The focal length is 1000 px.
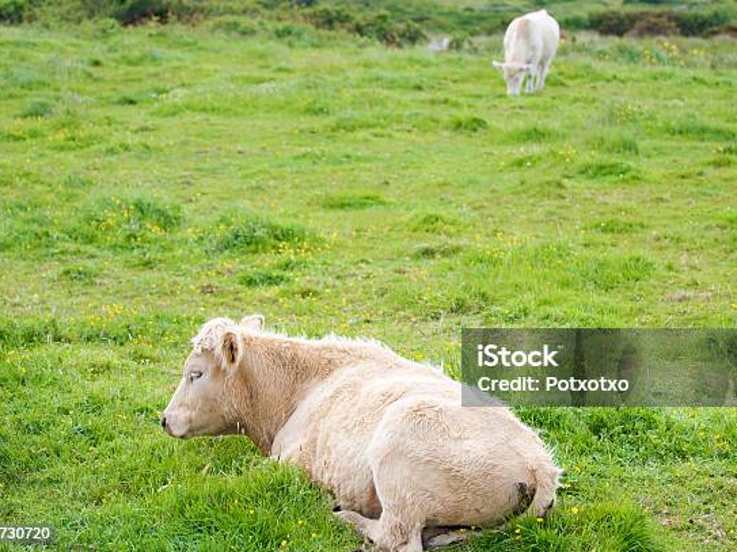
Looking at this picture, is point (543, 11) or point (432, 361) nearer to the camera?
point (432, 361)

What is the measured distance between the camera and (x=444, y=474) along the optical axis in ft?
16.8

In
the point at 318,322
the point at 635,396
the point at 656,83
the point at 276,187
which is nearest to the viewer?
the point at 635,396

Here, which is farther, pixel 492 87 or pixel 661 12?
pixel 661 12

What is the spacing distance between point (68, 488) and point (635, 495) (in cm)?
340

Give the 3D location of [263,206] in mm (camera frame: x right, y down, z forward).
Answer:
(-1432, -949, 13732)

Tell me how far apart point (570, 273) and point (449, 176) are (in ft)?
17.6

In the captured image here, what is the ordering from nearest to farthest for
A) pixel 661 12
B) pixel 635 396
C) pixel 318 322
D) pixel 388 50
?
pixel 635 396
pixel 318 322
pixel 388 50
pixel 661 12

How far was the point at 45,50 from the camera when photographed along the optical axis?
1010 inches

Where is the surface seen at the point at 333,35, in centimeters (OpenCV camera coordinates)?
(-113, -767, 3195)

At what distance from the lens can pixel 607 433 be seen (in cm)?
670

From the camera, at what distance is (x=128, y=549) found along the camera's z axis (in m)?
5.23

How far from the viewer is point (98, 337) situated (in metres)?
8.94

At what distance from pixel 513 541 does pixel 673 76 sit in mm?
20626

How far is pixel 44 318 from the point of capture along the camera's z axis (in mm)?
9157

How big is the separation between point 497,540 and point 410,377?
1170 mm

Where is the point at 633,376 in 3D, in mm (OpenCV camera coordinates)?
(2075, 787, 7799)

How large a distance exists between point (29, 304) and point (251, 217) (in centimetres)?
317

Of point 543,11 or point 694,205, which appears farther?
point 543,11

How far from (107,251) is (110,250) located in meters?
0.08

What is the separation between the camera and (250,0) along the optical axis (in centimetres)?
3965

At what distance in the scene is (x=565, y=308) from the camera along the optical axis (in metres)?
9.22

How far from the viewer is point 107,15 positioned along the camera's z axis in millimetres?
32347
